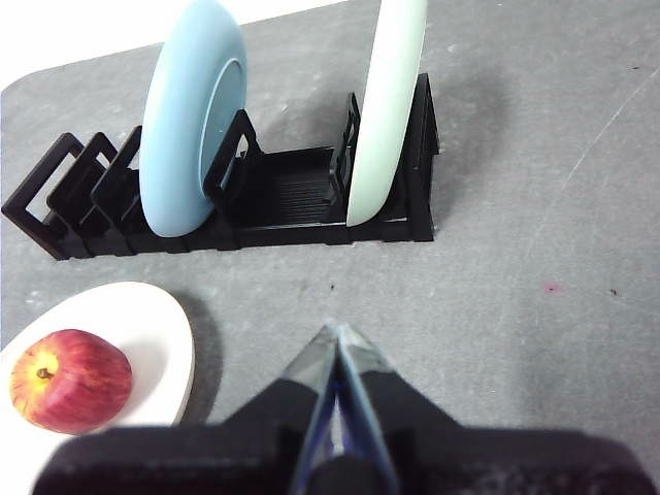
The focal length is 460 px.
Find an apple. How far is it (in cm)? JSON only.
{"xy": [69, 378], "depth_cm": 31.4}
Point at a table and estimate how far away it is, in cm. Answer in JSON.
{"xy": [535, 258], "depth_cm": 34.4}
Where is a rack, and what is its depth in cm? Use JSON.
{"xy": [236, 201], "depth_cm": 44.7}
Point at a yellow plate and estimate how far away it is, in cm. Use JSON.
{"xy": [155, 331], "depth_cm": 39.2}
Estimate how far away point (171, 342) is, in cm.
37.4
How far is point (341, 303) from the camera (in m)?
0.370
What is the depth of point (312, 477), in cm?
7.2
